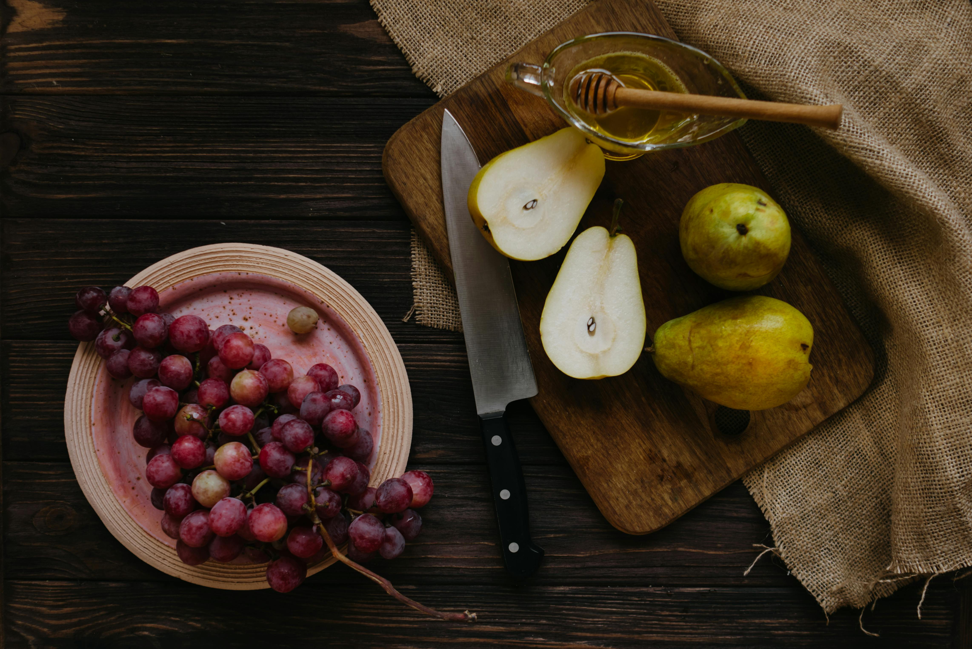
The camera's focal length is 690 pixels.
Estimate the glass honey pitcher's real width, not how big it looks in the image. Measure in mm.
=> Approximately 83 millimeters.
Width of the bunch of red grape please. Measure in mm.
=> Approximately 142 millimeters.
Is the whole green pear at pixel <738, 351> small enough across to fit a 100 millimeters opening? Answer yes or no.
=> Yes.
is the chef's knife over 18 millimeters wide
Answer yes or no.
=> Yes.
I'd like to know the width of the pink ceramic plate. Measure in mm.
=> Approximately 234 millimeters.
What's the real length of the wooden honey dipper, longest dimension? Measure in mm.
=> Approximately 160 millimeters.
If you measured the chef's knife with a tape, what would you get along its longest side? Measure in mm.
=> Approximately 324 millimeters.
